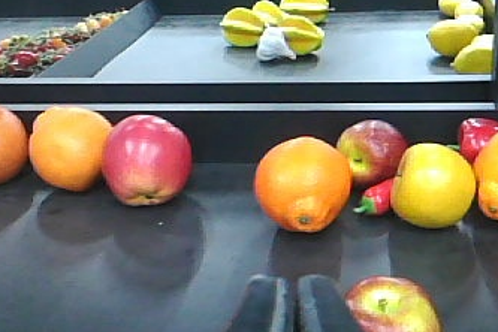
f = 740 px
Operator: To push the red apple aside, should the gripper travel along the left or right part of the frame?
A. left
B. right
Robot: A
Operator: If the robot grabbed the red apple when it meant to grab the yellow fruit @ (x=434, y=186), did it err to the left or right?
A. right
B. left
Robot: B
